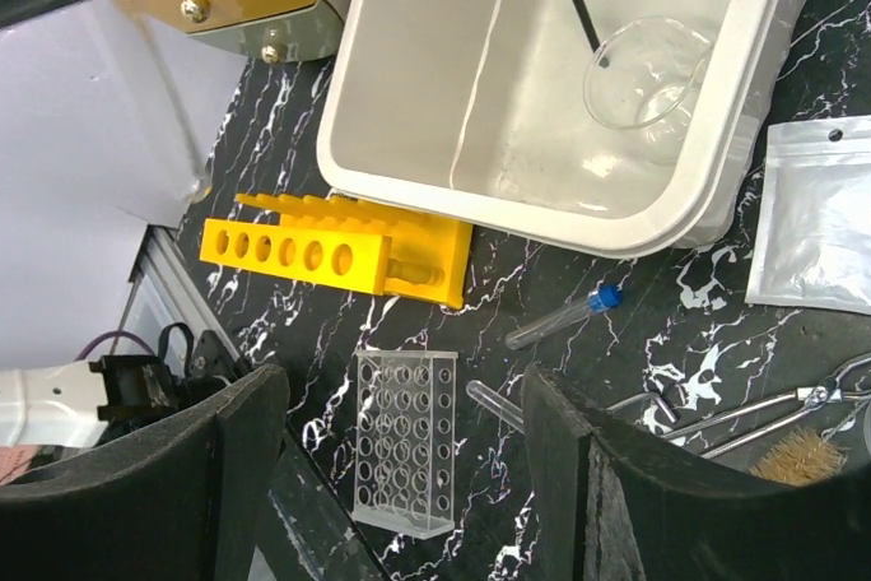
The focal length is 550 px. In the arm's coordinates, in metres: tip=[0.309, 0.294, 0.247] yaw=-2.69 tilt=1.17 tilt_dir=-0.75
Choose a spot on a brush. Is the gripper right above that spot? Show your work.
Brush: at (801, 461)
Where the gripper would land: (668, 386)
Gap right in the picture ≈ 0.064 m
Gap up in the picture ≈ -0.039 m
Picture right, in the arm's axes = (cos(yaw), sin(yaw)) = (cos(-2.69), sin(-2.69)) = (-0.900, -0.436)
Picture up, in the arm's axes = (-sin(yaw), cos(yaw)) = (0.436, -0.900)
Move = gap right × picture right + gap up × picture up = 0.064 × (-0.900, -0.436) + (-0.039) × (0.436, -0.900) = (-0.075, 0.007) m
Goal = tip + move = (0.309, 0.294) + (-0.075, 0.007) = (0.234, 0.301) m
Distance to move = √((-0.075)² + 0.007²) = 0.075 m
Lined up (within 0.02 m)? 0.075 ≥ 0.02, so no
